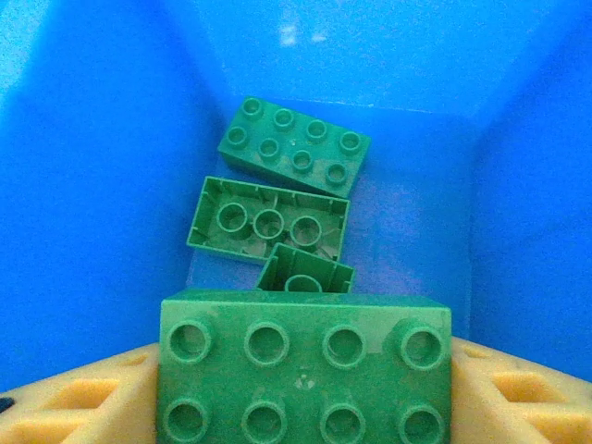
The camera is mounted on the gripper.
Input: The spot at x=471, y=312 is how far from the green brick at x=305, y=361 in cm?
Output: 10.6
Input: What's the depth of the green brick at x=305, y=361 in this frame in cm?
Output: 7.6
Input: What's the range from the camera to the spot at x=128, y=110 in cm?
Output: 11.4
